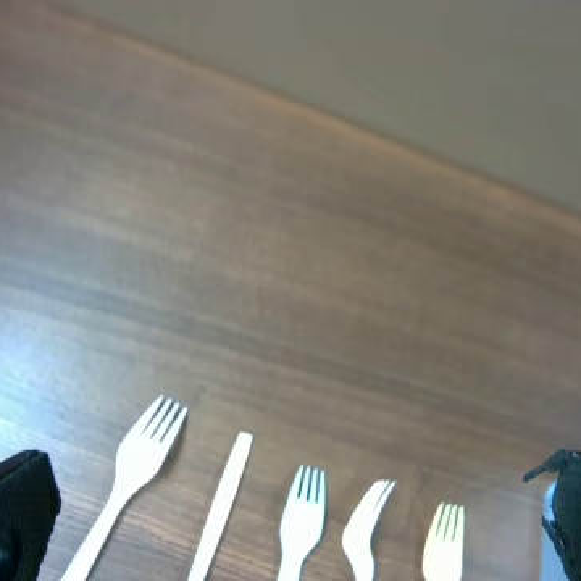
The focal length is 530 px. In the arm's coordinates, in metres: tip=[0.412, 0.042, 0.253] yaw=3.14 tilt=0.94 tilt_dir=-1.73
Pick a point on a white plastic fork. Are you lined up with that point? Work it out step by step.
White plastic fork: at (304, 505)
Spot straight below the gripper: (219, 530)
Gap right in the picture ≈ 0.052 m
Gap up in the picture ≈ 0.015 m
Picture right, in the arm's axes = (cos(yaw), sin(yaw)) = (cos(3.14), sin(3.14)) = (-1.000, 0.002)
Picture up, in the arm's axes = (-sin(yaw), cos(yaw)) = (-0.002, -1.000)
Move = gap right × picture right + gap up × picture up = 0.052 × (-1.000, 0.002) + 0.015 × (-0.002, -1.000) = (-0.052, -0.015) m
Goal = tip + move = (0.412, 0.042) + (-0.052, -0.015) = (0.360, 0.027) m
Length of the move = √((-0.052)² + (-0.015)²) = 0.054 m
Lined up (within 0.02 m)? 0.054 ≥ 0.02, so no
